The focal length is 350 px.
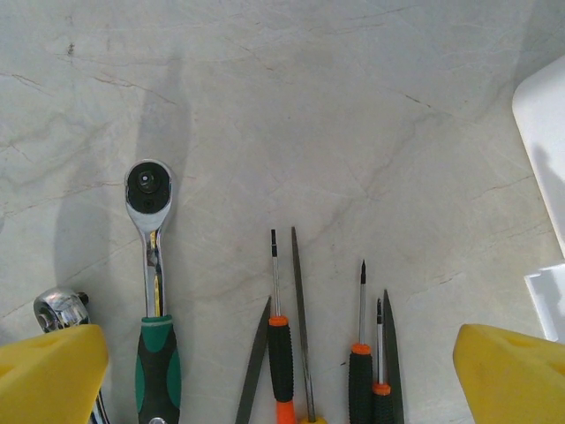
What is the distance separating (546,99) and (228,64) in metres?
0.185

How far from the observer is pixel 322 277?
8.21 inches

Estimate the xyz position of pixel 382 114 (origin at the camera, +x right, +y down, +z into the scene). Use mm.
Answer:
(65, -61, 215)

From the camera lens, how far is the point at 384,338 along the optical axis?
20.8 centimetres

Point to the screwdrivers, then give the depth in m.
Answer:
[280,353], 0.196 m

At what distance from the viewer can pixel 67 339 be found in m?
0.079

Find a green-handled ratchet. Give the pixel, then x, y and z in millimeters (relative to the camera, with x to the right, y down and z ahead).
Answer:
(152, 265), at (-71, 30, 196)

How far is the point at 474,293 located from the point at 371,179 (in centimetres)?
9.6

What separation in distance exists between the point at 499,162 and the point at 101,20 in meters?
0.262

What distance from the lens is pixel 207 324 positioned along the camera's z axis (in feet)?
0.668

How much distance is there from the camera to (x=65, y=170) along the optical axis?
203mm

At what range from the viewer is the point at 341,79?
0.214 metres

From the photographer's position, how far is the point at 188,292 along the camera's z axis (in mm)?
204

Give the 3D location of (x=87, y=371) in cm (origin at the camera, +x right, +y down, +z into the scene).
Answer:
(-4.7, 3.9, 8.5)

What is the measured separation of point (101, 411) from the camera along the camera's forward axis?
0.612 feet
